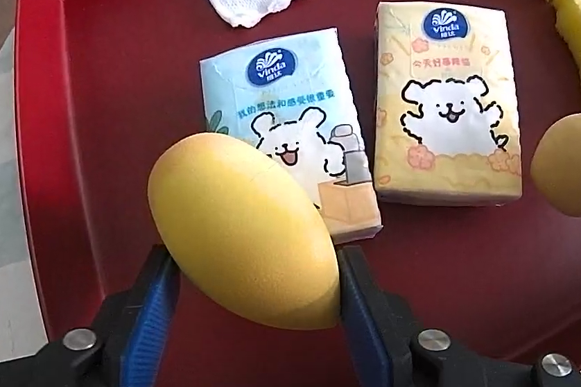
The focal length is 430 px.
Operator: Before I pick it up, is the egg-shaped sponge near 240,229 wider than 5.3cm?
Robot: no
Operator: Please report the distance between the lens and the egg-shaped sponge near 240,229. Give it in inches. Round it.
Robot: Somewhere near 4in.
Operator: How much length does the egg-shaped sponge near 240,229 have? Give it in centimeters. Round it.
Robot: Maybe 6cm.
